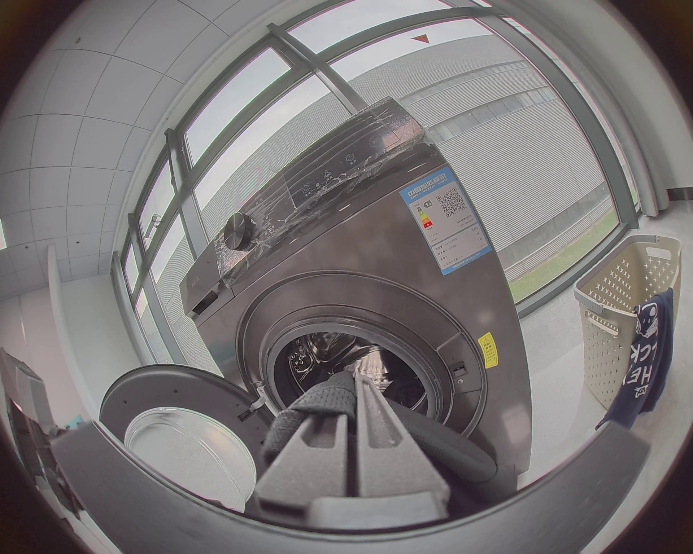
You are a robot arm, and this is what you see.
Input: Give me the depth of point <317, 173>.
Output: 22.0 cm
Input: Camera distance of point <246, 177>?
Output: 117.1 cm
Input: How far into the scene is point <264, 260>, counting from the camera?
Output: 26.7 cm
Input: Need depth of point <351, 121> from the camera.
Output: 20.1 cm
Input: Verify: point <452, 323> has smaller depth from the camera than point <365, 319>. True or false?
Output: true
